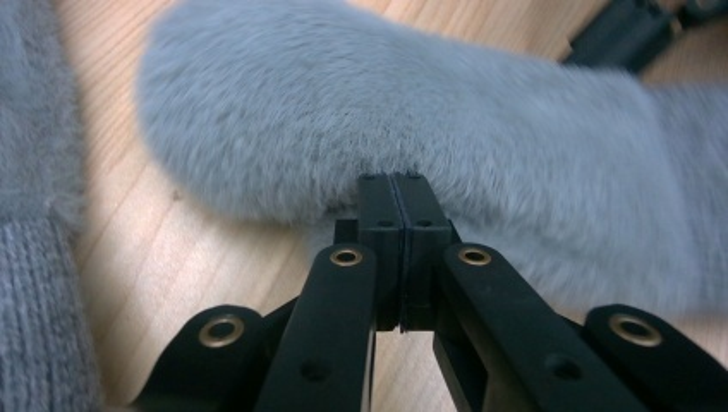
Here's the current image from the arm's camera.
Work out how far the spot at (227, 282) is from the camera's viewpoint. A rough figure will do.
about 118 mm
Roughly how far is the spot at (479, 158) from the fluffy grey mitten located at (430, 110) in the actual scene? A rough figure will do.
about 22 mm
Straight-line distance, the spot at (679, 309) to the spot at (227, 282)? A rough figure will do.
about 143 mm
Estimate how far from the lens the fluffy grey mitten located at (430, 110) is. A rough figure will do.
about 115 mm
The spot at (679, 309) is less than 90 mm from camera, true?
no
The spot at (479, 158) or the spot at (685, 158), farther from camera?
the spot at (685, 158)
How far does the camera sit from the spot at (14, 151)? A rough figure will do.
about 107 mm
